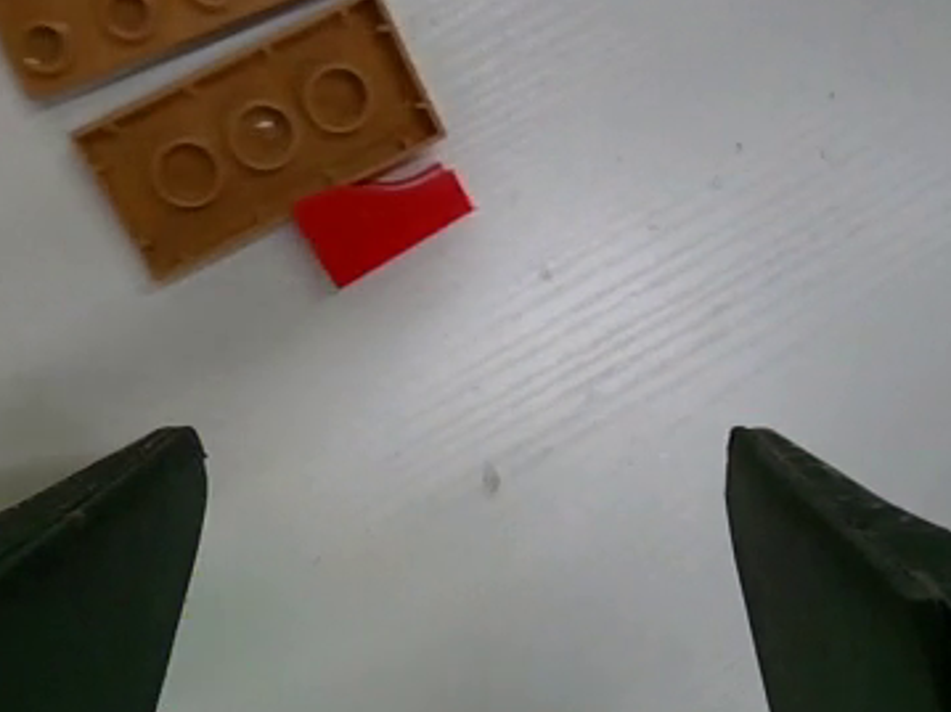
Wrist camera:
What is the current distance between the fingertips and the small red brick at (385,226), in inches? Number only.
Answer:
2.7
